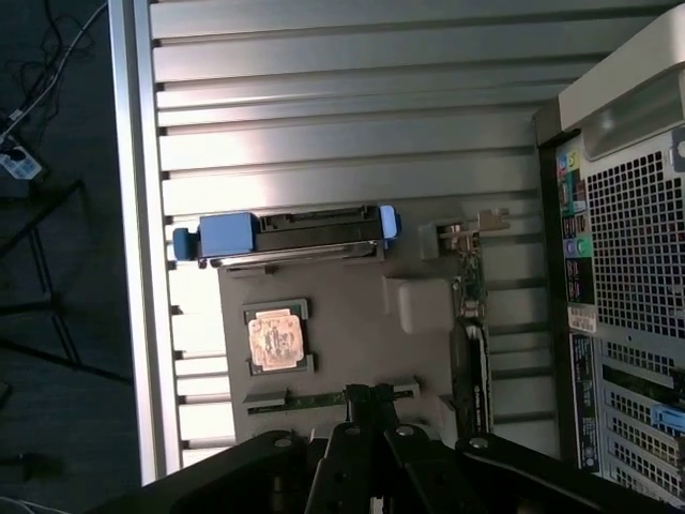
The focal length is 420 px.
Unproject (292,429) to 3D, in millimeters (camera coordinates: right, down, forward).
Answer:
(-42, 146, 365)

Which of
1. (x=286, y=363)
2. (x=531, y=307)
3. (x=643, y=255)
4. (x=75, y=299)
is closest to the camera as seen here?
(x=643, y=255)

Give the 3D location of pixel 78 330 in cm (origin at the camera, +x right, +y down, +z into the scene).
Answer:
(-76.1, 19.7, 121.0)

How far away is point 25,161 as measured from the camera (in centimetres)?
119.4

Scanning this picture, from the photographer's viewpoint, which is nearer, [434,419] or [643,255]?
[643,255]

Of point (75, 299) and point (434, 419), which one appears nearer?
point (434, 419)

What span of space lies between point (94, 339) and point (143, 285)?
1.011 metres

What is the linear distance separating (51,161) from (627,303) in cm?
143.6

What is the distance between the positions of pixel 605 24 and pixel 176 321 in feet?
1.527

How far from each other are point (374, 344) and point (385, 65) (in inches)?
9.74

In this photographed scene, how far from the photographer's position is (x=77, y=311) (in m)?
1.210

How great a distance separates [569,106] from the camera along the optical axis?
1.004 feet

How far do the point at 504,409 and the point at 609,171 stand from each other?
0.216 metres

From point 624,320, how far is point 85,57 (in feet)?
4.886

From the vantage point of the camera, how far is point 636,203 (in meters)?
0.267

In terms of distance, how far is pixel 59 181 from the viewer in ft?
3.990

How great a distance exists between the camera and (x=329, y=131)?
0.375 m

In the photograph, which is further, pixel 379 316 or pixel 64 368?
pixel 64 368

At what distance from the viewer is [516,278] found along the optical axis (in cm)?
37.5

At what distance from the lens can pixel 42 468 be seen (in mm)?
1224

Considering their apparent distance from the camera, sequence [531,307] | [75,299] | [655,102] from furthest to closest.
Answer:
[75,299], [531,307], [655,102]

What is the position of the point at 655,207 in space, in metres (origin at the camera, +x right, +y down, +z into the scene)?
(0.192, -0.034, 0.254)

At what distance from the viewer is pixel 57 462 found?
1.223 meters
